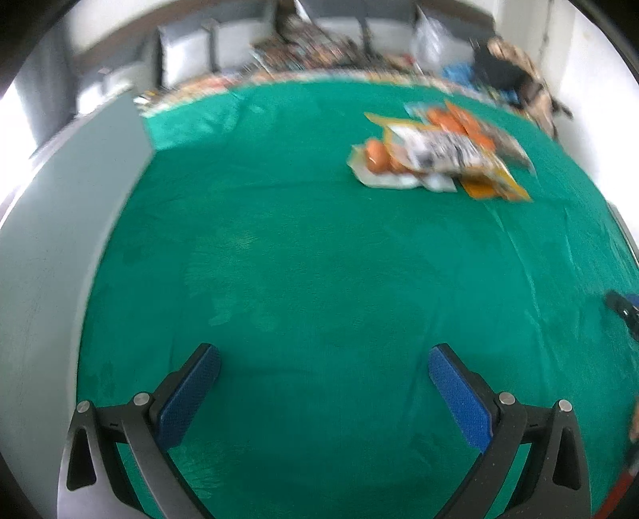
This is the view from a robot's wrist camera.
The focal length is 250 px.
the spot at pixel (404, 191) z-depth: 7.4 inches
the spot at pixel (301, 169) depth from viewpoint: 7.9 inches
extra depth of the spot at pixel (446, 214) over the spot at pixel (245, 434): 3.0 inches
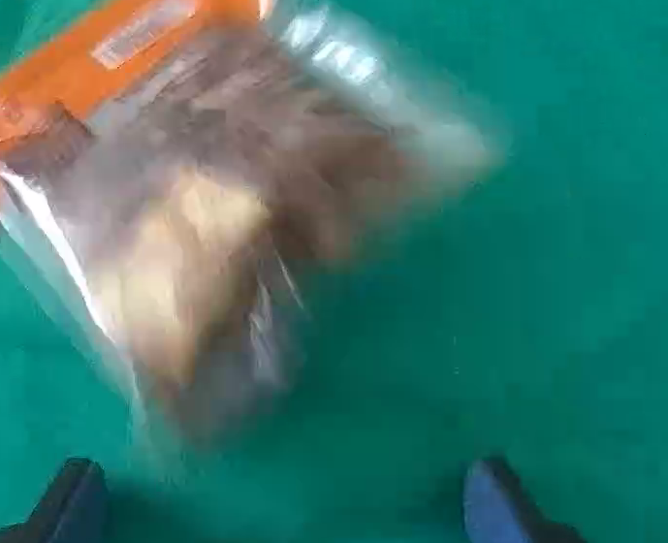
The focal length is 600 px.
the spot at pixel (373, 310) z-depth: 4.9 inches
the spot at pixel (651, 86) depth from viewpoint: 6.3 inches
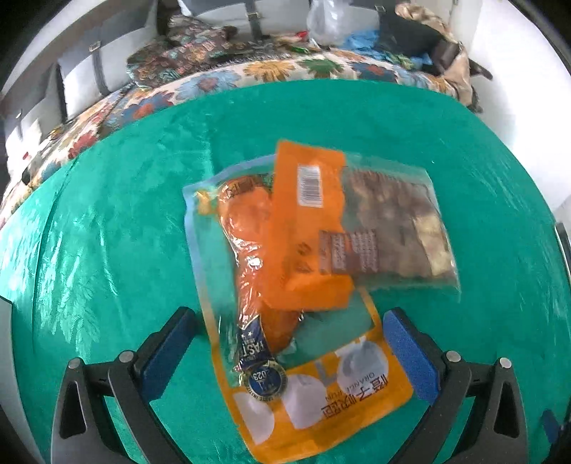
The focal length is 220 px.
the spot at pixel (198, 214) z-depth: 5.1 inches
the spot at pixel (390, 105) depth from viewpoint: 8.3 inches
